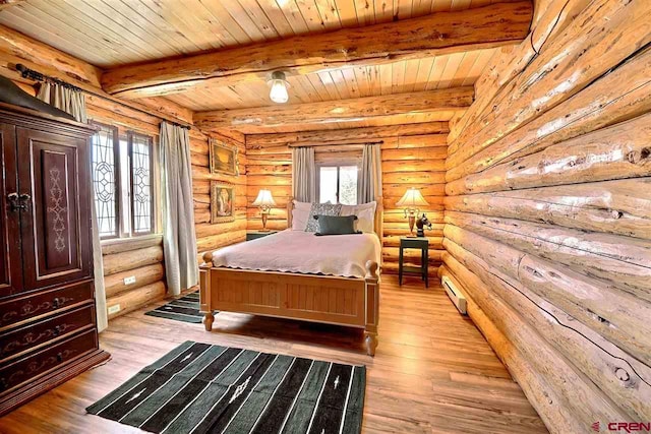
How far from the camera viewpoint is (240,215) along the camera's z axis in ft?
16.8

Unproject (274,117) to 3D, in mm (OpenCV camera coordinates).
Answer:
(-730, -1416, 3805)

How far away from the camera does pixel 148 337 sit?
2.43 meters

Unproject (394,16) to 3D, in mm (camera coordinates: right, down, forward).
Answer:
(500, -1459, 1950)

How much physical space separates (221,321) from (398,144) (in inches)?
144

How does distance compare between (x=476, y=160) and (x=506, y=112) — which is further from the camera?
(x=476, y=160)

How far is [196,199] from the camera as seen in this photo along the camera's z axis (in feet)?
13.2

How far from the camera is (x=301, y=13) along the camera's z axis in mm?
1885

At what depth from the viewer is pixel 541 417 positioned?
4.97ft

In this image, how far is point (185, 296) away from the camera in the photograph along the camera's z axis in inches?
137

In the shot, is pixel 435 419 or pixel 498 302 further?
pixel 498 302

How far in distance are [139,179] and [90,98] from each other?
944 mm

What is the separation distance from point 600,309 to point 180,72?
327 centimetres

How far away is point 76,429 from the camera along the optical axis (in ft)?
4.82

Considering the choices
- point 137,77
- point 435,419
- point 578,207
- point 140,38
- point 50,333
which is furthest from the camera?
point 137,77

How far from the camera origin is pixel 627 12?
3.43 ft

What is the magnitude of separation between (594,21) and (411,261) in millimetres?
3652

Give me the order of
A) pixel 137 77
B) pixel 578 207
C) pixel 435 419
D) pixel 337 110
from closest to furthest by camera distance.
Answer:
pixel 578 207 < pixel 435 419 < pixel 137 77 < pixel 337 110

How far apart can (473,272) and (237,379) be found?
242cm

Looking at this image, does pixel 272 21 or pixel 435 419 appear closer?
pixel 435 419

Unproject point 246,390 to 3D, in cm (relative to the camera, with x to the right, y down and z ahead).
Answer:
(-52, 114, 176)

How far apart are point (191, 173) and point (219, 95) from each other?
45.9 inches

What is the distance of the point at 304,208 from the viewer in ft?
14.6
